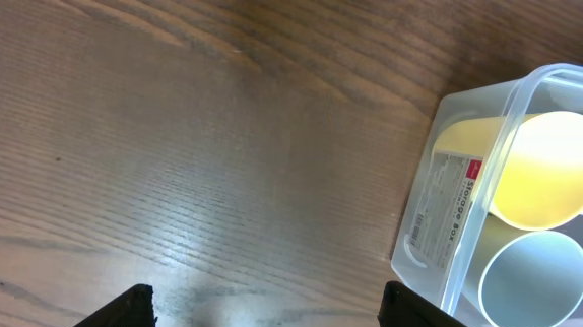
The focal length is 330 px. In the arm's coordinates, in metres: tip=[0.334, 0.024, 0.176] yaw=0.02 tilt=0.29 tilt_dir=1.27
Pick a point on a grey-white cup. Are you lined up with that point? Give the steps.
Grey-white cup: at (523, 287)
Where the gripper would land: (239, 183)
Offset right in the image ≈ 0.216 m
Offset up in the image ≈ -0.072 m
Image right, in the arm's axes = (cos(yaw), sin(yaw)) = (cos(0.02), sin(0.02)) = (1.000, 0.020)
Image up, in the arm's axes = (-sin(yaw), cos(yaw)) = (-0.020, 1.000)
Move = offset right * image right + offset up * image up = 0.216 * (1.000, 0.020) + (-0.072) * (-0.020, 1.000) = (0.217, -0.068) m
New position = tip + move = (0.334, 0.024) + (0.217, -0.068) = (0.551, -0.044) m
Length of the move = sqrt(0.217^2 + (-0.068)^2) = 0.227 m
Lined up (within 0.02 m)? 0.227 >= 0.02, so no
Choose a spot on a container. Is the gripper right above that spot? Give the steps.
Container: at (451, 206)
Where the gripper would land: (239, 183)
Offset right in the image ≈ 0.142 m
Offset up in the image ≈ -0.005 m
Image right, in the arm's axes = (cos(yaw), sin(yaw)) = (cos(0.02), sin(0.02)) = (1.000, 0.020)
Image up, in the arm's axes = (-sin(yaw), cos(yaw)) = (-0.020, 1.000)
Move = offset right * image right + offset up * image up = 0.142 * (1.000, 0.020) + (-0.005) * (-0.020, 1.000) = (0.142, -0.002) m
New position = tip + move = (0.334, 0.024) + (0.142, -0.002) = (0.476, 0.022) m
Length of the move = sqrt(0.142^2 + (-0.002)^2) = 0.142 m
Lined up (within 0.02 m)? 0.142 >= 0.02, so no
